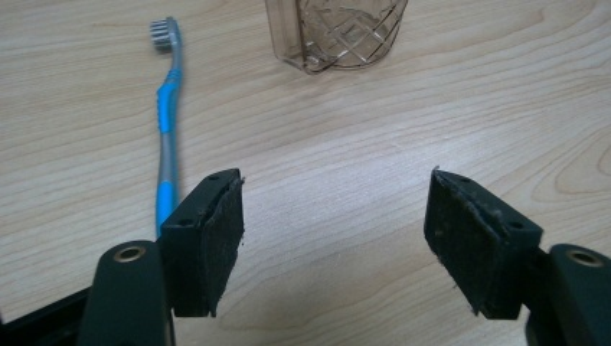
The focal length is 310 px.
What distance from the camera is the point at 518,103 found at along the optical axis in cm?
19.1

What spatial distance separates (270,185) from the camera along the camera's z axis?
0.159 meters

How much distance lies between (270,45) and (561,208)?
195 mm

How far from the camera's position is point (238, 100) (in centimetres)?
18.9

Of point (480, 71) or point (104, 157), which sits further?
point (480, 71)

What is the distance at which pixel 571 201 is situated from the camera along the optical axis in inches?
6.18

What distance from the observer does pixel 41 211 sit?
0.493ft

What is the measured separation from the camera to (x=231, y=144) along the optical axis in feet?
0.565

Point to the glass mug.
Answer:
(335, 32)

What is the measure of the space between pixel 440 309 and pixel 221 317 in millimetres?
91

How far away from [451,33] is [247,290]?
0.722 ft

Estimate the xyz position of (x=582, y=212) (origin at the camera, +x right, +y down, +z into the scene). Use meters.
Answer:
(0.137, 0.019, 0.154)

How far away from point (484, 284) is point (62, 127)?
21.4cm

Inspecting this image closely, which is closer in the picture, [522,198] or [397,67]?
[522,198]

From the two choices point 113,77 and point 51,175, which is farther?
point 113,77

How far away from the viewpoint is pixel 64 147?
0.169m

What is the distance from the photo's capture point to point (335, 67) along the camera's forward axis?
0.656ft

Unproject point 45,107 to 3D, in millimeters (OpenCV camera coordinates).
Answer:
(-155, -39, 184)
